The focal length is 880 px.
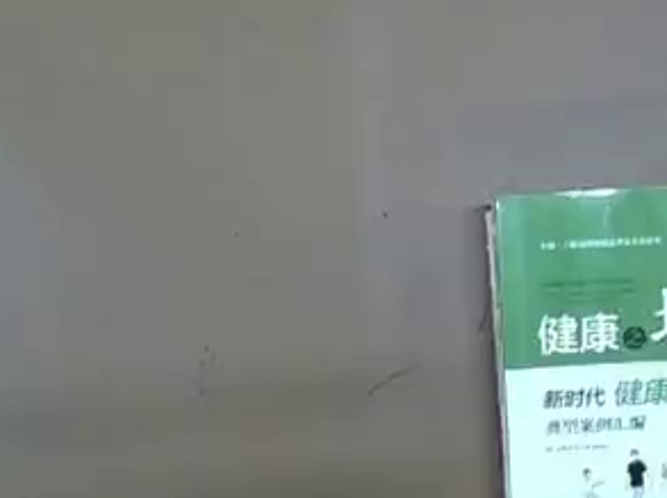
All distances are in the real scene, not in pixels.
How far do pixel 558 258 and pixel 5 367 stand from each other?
39.1cm

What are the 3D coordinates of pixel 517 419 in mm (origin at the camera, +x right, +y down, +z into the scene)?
(119, 110, 554)

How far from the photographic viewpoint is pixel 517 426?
21.81 inches

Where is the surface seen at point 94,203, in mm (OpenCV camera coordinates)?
(-163, -30, 644)

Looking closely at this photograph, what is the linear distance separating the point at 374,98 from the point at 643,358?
0.253m

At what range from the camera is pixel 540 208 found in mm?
555

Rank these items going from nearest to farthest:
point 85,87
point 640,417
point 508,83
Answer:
point 640,417 → point 508,83 → point 85,87

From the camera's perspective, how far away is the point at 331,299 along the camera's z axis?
0.619 m

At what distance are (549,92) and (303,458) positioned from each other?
1.006 feet

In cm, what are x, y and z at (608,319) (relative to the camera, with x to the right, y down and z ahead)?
(17.7, 4.5, 54.6)

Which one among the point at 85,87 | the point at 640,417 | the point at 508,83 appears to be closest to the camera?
the point at 640,417

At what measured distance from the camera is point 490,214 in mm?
569

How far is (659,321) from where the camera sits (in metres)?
0.542

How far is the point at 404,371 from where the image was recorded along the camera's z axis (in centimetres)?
60.9

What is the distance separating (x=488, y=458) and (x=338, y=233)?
18.8 cm

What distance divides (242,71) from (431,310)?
8.27 inches

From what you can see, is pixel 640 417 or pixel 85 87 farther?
pixel 85 87

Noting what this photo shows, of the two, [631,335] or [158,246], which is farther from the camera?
[158,246]

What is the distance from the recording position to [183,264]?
0.635 meters

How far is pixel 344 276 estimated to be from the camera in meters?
0.618

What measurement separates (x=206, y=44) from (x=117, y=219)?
0.136 metres

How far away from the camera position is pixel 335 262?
0.619 meters
